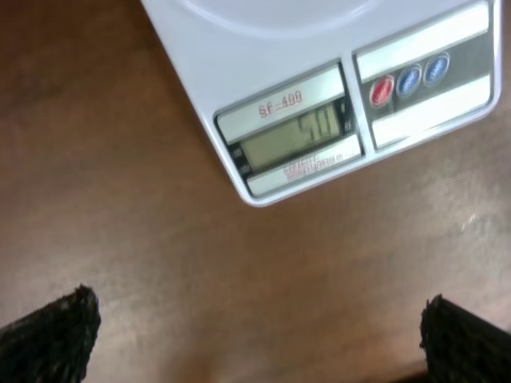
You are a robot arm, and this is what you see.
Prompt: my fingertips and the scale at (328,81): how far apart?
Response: 0.119 m

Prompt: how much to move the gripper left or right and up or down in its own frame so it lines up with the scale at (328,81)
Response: right: 0.031 m / up: 0.047 m

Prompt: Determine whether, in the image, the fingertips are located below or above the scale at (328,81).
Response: below

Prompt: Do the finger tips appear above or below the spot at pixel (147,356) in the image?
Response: above

